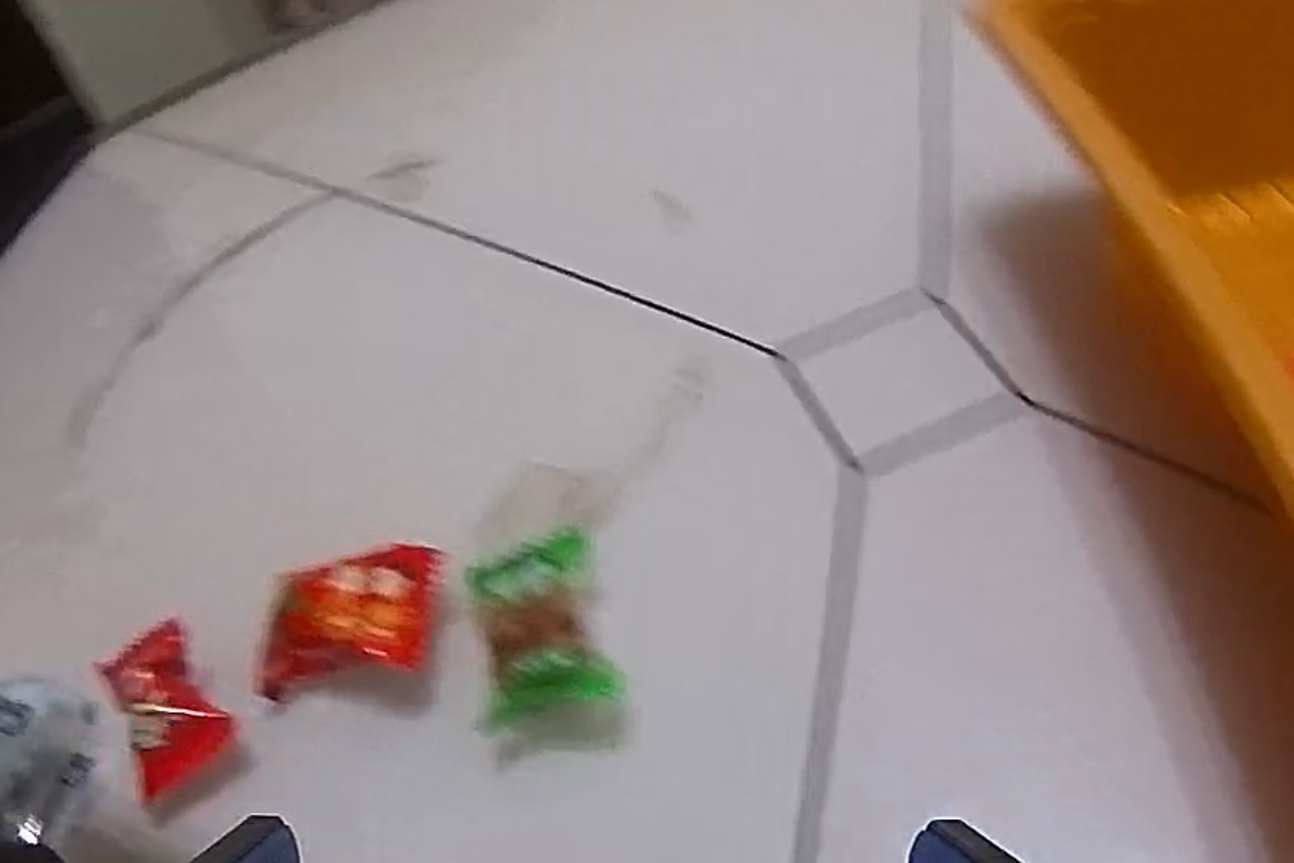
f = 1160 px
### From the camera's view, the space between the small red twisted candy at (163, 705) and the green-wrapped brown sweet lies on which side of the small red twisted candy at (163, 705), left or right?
right

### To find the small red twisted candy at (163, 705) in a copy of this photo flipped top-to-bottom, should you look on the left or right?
left

